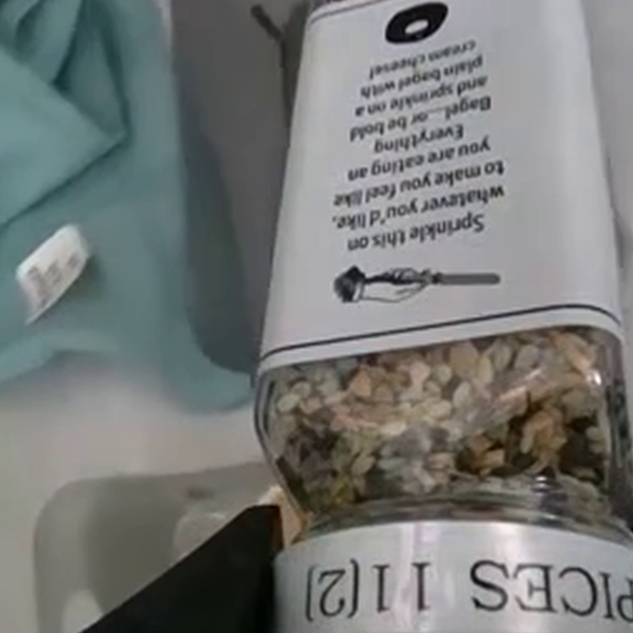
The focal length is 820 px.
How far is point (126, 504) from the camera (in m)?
0.355
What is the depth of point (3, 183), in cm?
37.3
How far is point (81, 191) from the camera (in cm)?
37.4
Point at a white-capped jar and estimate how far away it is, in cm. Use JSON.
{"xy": [466, 584], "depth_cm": 7.4}
